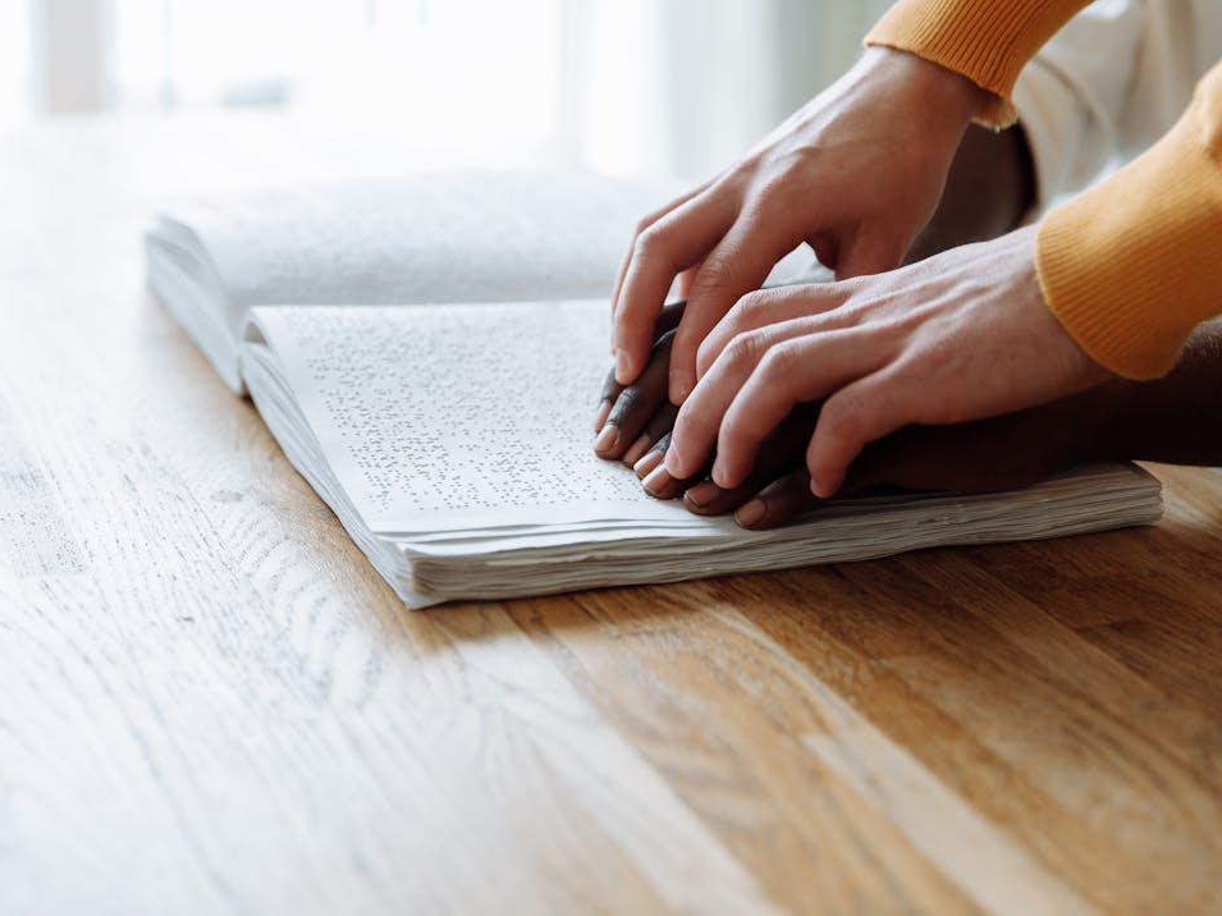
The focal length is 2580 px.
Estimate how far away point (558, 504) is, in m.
0.990
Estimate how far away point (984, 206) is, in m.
1.262
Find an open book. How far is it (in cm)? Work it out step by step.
Pixel: (500, 386)
Edge pixels: (147, 264), (1156, 518)
Apparent size = sqrt((1156 - 147)**2 + (518 - 264)**2) = 1040 px
Physical size ~ 45.0 cm
Distance from the camera = focal length * physical size / apparent size = 2580 * 45.0 / 1040 = 111.6 cm
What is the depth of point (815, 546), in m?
0.991
